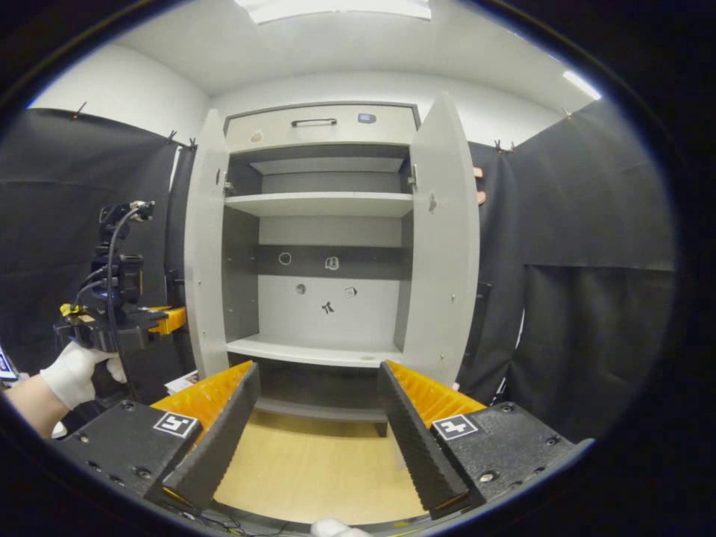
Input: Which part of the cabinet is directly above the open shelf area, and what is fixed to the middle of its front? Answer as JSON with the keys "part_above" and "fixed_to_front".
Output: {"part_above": "drawer", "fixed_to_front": "handle"}
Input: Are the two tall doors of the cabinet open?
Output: Yes, both of the cabinet's doors are open.
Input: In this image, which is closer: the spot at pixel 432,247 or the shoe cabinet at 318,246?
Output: the spot at pixel 432,247
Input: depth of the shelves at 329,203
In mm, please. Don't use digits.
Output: five hundred twenty-two millimetres
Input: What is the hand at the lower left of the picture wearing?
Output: A white glove
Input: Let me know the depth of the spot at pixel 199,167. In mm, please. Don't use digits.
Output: three hundred eleven millimetres
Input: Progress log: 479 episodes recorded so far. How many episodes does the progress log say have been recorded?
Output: 479 episodes
